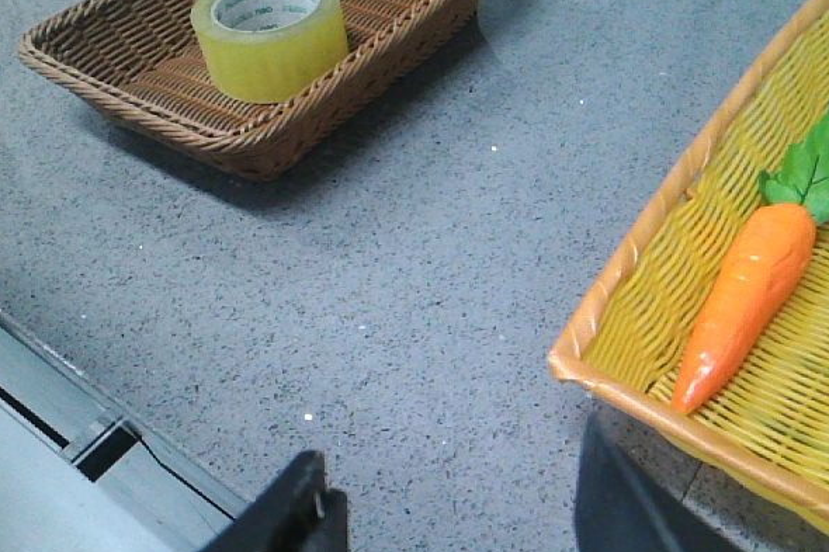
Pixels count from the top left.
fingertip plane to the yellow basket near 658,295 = 0.226 m
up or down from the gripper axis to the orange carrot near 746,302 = Down
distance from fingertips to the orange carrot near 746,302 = 0.273 m
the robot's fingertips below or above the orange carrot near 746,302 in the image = Below
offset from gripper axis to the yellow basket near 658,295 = Right by 0.102 m / down by 0.044 m
